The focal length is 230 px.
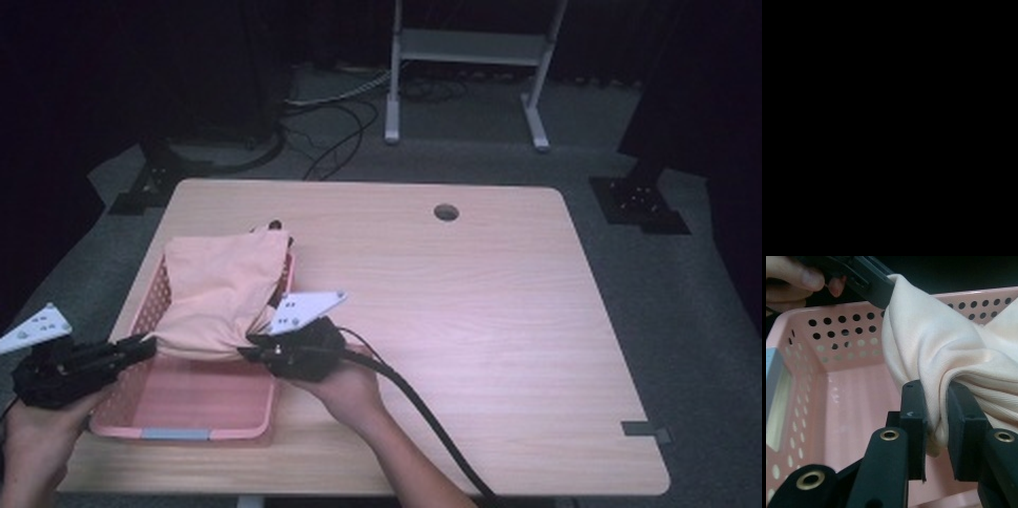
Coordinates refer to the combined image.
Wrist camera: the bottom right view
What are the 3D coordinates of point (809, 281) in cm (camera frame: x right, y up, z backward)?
(-6.7, 8.2, -19.1)

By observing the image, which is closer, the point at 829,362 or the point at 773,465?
the point at 773,465

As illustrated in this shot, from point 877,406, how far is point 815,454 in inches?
2.97

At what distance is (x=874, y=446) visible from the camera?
0.209 ft

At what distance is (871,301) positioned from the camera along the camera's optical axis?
0.19 meters

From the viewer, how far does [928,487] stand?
0.599 feet

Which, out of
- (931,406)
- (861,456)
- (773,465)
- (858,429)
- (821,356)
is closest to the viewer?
(931,406)

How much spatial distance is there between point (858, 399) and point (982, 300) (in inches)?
7.19

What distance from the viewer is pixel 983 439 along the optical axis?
70 mm

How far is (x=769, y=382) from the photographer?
6.54 inches

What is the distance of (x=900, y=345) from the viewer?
115mm

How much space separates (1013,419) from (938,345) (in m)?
0.05

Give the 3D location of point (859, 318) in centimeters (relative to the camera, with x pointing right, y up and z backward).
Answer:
(-3.5, 7.0, -25.5)

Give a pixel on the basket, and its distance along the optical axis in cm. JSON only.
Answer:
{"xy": [778, 466], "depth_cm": 15.0}

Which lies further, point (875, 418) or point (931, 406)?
point (875, 418)

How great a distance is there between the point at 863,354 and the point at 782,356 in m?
0.10

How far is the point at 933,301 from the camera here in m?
0.15

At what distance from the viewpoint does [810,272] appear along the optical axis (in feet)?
0.61
